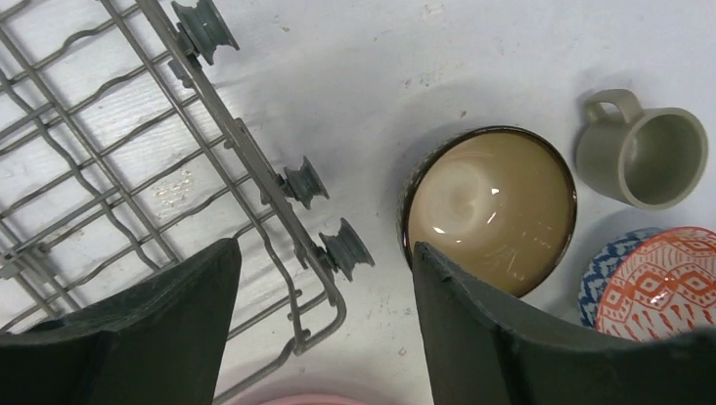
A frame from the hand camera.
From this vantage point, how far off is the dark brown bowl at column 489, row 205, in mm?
Approx. 304 mm

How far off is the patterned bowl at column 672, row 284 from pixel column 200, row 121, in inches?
Approx. 14.8 in

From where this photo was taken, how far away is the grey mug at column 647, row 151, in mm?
Approx. 311 mm

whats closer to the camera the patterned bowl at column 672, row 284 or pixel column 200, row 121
Pixel column 200, row 121

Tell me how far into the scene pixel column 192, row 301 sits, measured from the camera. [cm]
Approx. 10.0 cm

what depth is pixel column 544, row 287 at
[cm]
Approx. 34.4 cm

